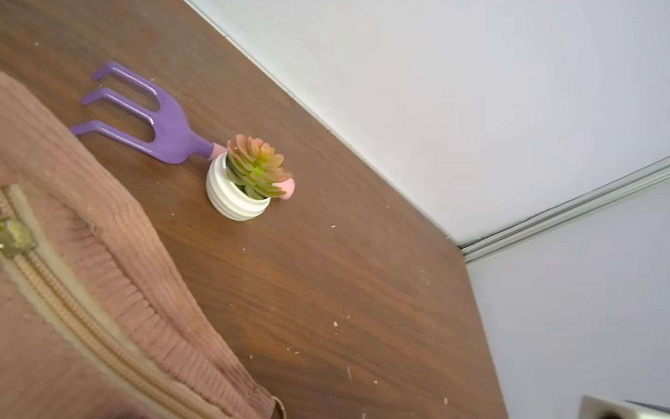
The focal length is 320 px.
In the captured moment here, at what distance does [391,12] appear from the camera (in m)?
0.474

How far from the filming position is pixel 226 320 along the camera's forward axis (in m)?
0.251

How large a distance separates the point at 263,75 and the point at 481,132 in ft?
1.270

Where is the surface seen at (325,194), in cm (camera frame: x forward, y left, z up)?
(46.9, 1.8, 1.7)

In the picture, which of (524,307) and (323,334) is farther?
(524,307)

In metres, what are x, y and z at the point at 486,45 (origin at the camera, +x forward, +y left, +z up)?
(0.506, -0.207, 0.213)

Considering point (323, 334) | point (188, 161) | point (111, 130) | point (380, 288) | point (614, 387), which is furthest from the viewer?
point (614, 387)

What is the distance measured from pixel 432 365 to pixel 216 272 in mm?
366

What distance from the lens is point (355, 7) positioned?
1.546 feet

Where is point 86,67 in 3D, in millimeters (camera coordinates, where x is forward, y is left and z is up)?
(265, 223, 119)

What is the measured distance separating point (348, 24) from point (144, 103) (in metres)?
0.317

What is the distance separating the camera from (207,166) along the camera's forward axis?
31.3cm

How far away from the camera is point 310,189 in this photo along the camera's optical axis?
44.3cm

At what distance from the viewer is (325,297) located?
0.364m

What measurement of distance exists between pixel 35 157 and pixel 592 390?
2.553ft

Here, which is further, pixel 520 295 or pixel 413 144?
pixel 520 295

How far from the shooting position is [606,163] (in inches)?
25.97

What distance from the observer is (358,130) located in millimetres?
607

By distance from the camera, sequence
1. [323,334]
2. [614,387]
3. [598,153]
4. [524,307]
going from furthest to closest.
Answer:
[524,307], [598,153], [614,387], [323,334]

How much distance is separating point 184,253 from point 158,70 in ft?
0.681

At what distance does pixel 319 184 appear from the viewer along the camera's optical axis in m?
0.470

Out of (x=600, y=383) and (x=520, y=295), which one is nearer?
(x=600, y=383)

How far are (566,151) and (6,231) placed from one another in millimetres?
757
